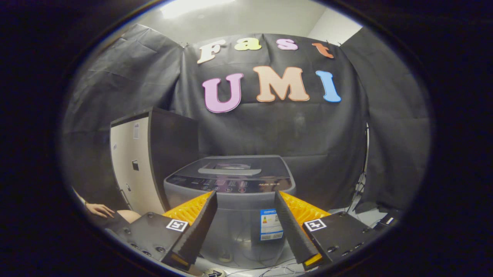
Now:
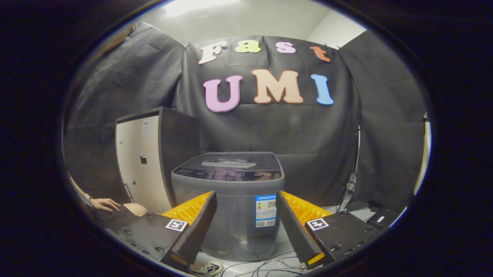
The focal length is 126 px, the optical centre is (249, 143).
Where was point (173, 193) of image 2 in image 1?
[167, 203]
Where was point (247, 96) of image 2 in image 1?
[249, 95]
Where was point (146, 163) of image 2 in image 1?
[138, 169]
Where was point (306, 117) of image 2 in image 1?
[313, 116]
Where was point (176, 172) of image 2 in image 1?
[168, 180]
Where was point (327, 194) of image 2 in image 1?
[337, 196]
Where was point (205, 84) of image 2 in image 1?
[204, 83]
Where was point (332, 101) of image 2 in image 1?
[339, 98]
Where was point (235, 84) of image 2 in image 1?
[236, 83]
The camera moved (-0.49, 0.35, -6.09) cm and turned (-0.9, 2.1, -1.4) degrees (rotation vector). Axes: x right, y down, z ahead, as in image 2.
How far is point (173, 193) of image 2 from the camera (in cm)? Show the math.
In image 1: (167, 203)
Lens distortion: too large to triangulate
Depth by eye ≈ 33.3 cm
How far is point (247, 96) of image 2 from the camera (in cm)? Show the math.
In image 1: (249, 95)
Lens distortion: too large to triangulate
Depth by eye ≈ 76.6 cm
